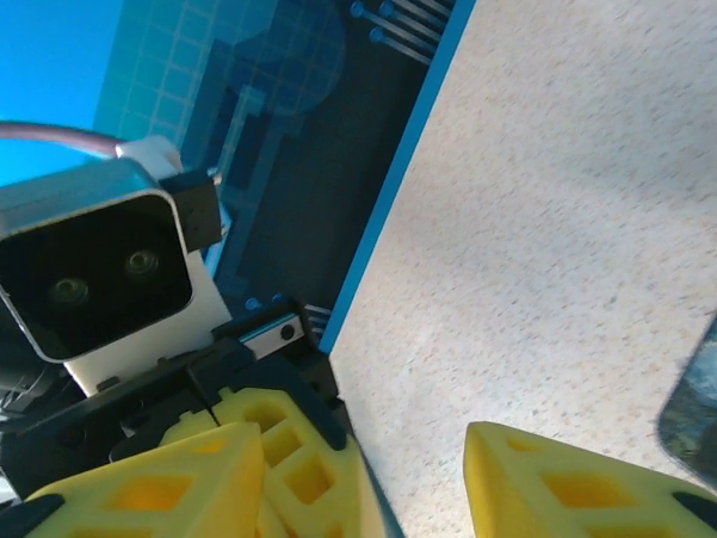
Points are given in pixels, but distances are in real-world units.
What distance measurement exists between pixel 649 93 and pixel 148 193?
374mm

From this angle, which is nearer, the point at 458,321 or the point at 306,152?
the point at 458,321

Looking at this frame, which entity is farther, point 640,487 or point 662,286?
point 662,286

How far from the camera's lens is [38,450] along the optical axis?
12.3 centimetres

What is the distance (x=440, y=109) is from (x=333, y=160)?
0.179 m

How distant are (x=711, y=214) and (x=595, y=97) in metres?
0.156

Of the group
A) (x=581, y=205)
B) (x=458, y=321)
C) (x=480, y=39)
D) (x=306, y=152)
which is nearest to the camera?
(x=581, y=205)

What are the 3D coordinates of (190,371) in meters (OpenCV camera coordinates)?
(-0.051, 0.031, 0.140)

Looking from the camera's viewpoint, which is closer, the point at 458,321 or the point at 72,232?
the point at 72,232

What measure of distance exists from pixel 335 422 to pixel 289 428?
1.2cm

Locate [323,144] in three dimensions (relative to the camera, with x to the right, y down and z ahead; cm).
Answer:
(-5.2, -18.6, 70.2)

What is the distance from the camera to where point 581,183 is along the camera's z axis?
38.4cm

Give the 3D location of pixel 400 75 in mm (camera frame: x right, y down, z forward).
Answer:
(63, -292, 704)

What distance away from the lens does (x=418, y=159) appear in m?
0.650

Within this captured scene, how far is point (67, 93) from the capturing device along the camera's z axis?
0.581 m

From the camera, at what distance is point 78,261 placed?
114mm

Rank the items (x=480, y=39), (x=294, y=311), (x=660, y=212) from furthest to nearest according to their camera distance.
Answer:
(x=480, y=39) → (x=660, y=212) → (x=294, y=311)

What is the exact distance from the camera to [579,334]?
0.347 meters

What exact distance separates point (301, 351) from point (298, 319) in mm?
14

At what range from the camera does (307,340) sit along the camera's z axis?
18.1cm

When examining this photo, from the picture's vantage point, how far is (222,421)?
0.124 meters

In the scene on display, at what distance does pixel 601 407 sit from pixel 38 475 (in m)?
0.319

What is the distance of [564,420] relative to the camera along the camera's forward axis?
0.339 metres
